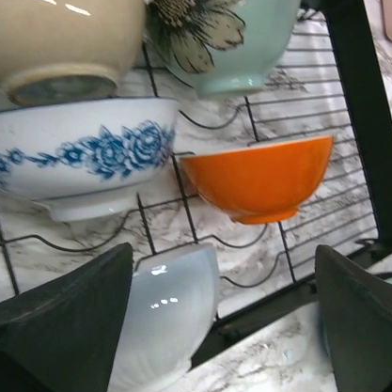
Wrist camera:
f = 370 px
In the real world, the longest dimension of the small orange bowl at (x=260, y=177) is about 9.1 cm.
